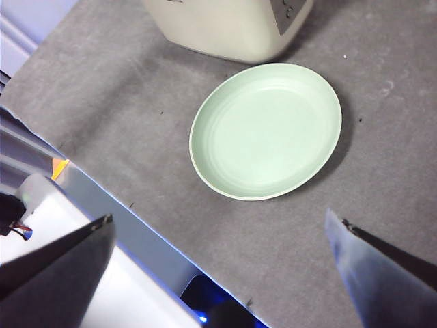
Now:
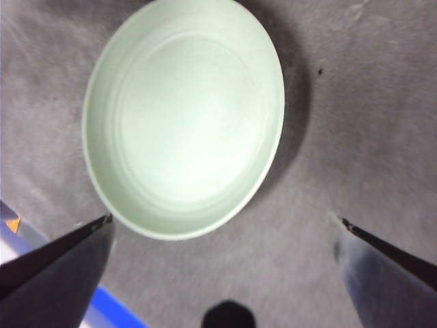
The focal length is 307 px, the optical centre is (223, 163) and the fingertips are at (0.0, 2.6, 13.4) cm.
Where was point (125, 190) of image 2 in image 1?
[212, 172]
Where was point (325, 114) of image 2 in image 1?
[361, 142]
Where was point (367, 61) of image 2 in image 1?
[389, 118]
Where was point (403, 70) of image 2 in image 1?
[410, 124]
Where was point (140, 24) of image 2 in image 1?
[245, 77]
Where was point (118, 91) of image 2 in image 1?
[219, 113]
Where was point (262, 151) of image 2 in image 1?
[319, 156]
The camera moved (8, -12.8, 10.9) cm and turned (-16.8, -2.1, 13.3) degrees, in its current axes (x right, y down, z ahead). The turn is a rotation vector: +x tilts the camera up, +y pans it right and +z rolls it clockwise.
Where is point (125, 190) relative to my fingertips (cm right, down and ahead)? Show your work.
In image 1: (212, 172)
Lens distortion: small
Corrected for the turn = (212, 172) rotated by (16.8, 2.1, -13.3) degrees = (215, 82)
Shift in y = 82 − 190 = -108 px
Pixels from centre = 82 − 163 = -81 px
Depth = (focal length × move down − pixels from centre × move ahead) ÷ shift = (307 × (-12.8) − (-81) × 10.9) ÷ (-108) = (-3929.6 − (-882.9)) ÷ (-108) = -3046.7 ÷ (-108) = 28.2 cm
Right of the camera = (x − centre x) × depth ÷ focal length = (125 − 223) × 28.2 ÷ 307 = -9.0 cm
Down from the camera = (y − centre y) × depth ÷ focal length = (190 − 163) × 28.2 ÷ 307 = 2.5 cm
Offset = (right, down, depth) − fingertips = (-9.0, 2.5, 28.2) − (0.0, 2.6, 13.4) = (-9.0, -0.1, 14.8) cm
Between the fingers? no
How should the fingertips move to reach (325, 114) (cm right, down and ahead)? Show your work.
In image 1: (361, 142)
Lens distortion: small
Corrected for the turn = (361, 142) rotated by (16.8, 2.1, -13.3) degrees = (366, 9)
Shift in y = 9 − 114 = -105 px
Pixels from centre = 9 − 163 = -154 px
Depth = (focal length × move down − pixels from centre × move ahead) ÷ shift = (307 × (-12.8) − (-154) × 10.9) ÷ (-105) = (-3929.6 − (-1678.6)) ÷ (-105) = -2251 ÷ (-105) = 21.4 cm
Right of the camera = (x − centre x) × depth ÷ focal length = (325 − 223) × 21.4 ÷ 307 = 7.1 cm
Down from the camera = (y − centre y) × depth ÷ focal length = (114 − 163) × 21.4 ÷ 307 = -3.4 cm
Offset = (right, down, depth) − fingertips = (7.1, -3.4, 21.4) − (0.0, 2.6, 13.4) = (7.1, -6.0, 8.0) cm
Between the fingers? no
